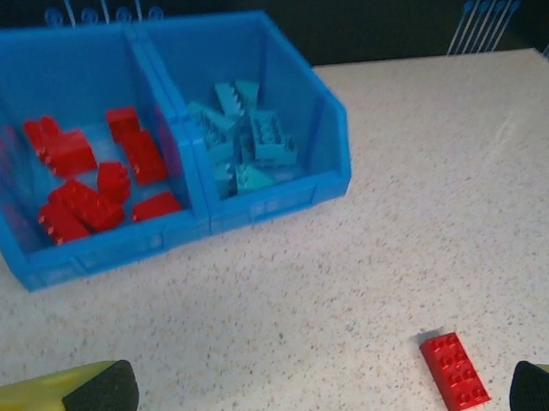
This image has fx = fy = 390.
<question>how much further does the gripper need to advance to be level with the bin seen at (x=268, y=206)
(A) 285 millimetres
(B) 448 millimetres
(C) 181 millimetres</question>
<answer>(A)</answer>
<question>how far is the bin seen at (x=268, y=206) off the gripper centerline, left or right?
(A) 55 millimetres to the left
(B) 55 millimetres to the right</question>
<answer>(A)</answer>
